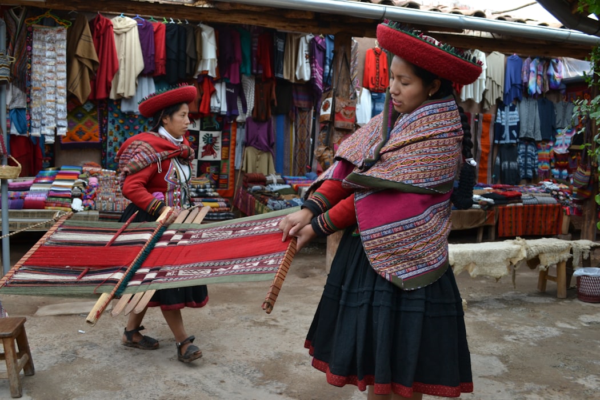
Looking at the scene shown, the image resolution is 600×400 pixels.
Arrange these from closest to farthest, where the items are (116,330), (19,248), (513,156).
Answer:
(116,330) → (19,248) → (513,156)

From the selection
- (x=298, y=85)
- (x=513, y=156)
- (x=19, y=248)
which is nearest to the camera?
(x=19, y=248)

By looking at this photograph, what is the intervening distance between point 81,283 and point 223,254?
0.61 meters

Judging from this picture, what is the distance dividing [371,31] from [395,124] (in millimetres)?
4726

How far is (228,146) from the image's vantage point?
8.27 meters

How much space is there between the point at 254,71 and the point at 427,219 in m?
6.23

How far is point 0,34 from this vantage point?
181 inches

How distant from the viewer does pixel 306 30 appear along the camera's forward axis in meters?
6.44

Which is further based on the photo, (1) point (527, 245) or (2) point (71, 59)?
(2) point (71, 59)

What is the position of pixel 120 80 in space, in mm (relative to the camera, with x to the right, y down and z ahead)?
(-2240, -1485, 7043)

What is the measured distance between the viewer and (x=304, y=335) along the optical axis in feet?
13.4

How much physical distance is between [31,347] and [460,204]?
3.02 m

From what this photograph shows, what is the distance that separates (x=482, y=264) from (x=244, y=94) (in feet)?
14.5

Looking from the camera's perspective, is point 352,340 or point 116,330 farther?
point 116,330

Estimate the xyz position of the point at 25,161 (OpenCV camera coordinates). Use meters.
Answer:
(-3.40, -0.48, 7.00)

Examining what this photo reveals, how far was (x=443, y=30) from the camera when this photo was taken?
694 centimetres

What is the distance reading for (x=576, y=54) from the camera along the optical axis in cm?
775

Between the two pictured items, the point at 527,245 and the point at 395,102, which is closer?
the point at 395,102

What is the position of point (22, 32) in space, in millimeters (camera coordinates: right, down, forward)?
(-3156, -1908, 6426)

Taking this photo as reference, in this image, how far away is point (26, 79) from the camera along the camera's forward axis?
6469mm

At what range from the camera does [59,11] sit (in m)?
6.77

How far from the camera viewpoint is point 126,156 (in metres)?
3.45

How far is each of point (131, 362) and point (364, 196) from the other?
86.2 inches
